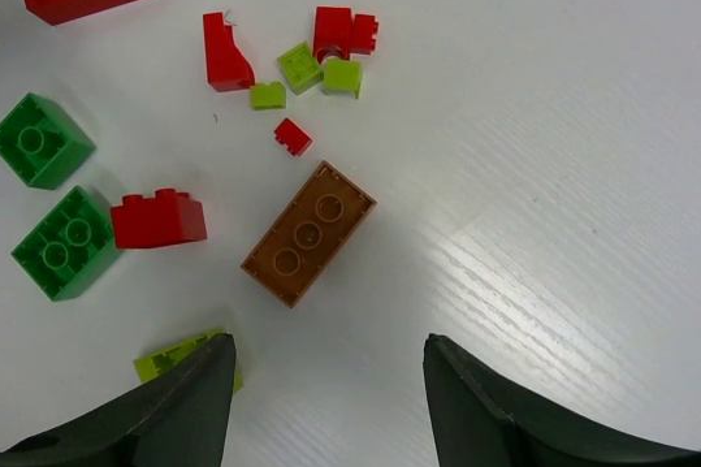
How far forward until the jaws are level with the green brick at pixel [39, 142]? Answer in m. 0.130m.
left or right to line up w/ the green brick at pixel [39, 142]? Left.
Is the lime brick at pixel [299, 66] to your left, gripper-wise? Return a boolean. True
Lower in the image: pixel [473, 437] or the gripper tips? Pixel [473, 437].
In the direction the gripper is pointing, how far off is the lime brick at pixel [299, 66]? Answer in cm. 14.4cm.
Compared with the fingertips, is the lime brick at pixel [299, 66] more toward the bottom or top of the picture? Top.
